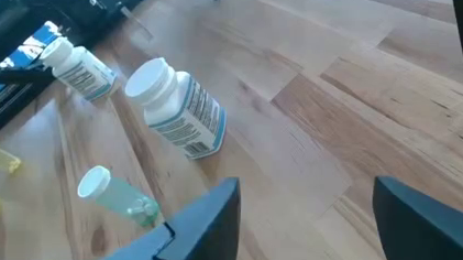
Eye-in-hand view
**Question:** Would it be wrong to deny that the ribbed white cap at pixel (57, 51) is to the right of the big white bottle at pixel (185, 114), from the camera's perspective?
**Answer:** No.

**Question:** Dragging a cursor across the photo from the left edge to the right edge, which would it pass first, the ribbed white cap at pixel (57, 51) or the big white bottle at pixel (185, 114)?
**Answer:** The ribbed white cap.

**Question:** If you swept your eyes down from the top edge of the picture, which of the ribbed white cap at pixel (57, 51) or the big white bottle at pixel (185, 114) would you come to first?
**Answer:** The ribbed white cap.

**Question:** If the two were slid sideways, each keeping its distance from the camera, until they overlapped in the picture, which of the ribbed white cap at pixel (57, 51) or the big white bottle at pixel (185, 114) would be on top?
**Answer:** The big white bottle.

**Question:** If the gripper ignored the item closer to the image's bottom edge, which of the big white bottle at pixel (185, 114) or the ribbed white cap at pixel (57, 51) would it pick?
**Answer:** The ribbed white cap.

